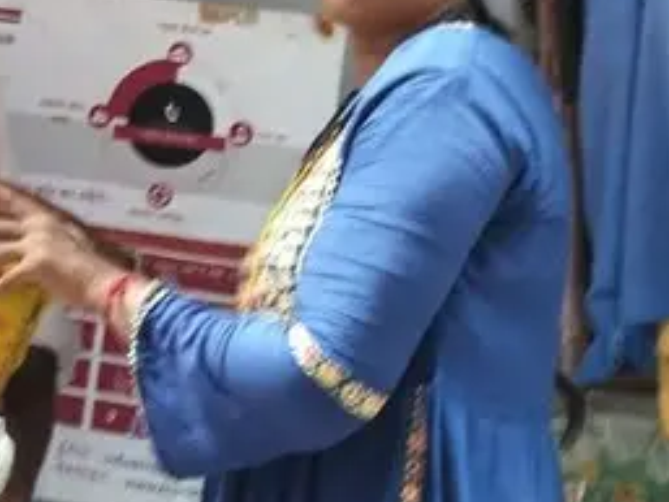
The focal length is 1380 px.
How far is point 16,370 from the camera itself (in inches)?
50.9

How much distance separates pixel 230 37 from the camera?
1.74 metres

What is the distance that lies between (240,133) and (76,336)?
0.40 m

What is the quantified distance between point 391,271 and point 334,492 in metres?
0.21

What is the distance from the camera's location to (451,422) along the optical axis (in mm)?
1044

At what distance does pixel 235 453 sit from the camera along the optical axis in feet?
3.33

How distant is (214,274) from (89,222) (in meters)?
0.17

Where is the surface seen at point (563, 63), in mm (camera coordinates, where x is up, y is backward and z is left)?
(252, -1893, -304)

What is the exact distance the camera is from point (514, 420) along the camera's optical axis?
109cm

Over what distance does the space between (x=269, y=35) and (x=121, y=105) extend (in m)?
0.21

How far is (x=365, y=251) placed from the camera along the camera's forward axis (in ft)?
3.18

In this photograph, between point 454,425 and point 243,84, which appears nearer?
point 454,425

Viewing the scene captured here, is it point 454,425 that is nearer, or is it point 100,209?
point 454,425

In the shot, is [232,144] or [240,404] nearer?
[240,404]

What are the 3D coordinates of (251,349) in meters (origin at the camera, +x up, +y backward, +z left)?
(-0.07, -0.98, 0.06)

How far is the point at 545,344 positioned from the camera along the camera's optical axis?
1111 mm

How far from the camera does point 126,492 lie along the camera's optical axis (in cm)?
176

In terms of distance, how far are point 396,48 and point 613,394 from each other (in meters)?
0.94

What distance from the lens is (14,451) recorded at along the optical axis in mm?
1263

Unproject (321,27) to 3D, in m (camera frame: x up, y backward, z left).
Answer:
(0.28, -1.75, 0.02)

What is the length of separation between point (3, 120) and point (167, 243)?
300 mm
